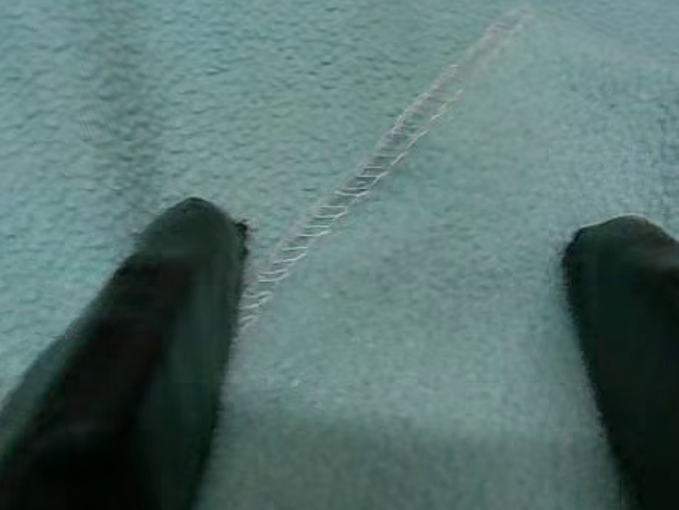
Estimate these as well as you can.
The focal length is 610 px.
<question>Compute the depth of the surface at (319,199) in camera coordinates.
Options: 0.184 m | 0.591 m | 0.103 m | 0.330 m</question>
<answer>0.103 m</answer>
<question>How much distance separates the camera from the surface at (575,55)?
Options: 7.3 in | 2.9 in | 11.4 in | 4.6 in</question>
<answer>4.6 in</answer>
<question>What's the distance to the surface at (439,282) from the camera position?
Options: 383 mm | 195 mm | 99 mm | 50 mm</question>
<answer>99 mm</answer>
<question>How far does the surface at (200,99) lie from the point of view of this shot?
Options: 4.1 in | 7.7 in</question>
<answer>4.1 in</answer>
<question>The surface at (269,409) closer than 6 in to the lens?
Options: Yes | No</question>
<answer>Yes</answer>
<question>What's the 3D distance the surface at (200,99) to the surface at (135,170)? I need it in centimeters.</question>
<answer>1.7 cm</answer>
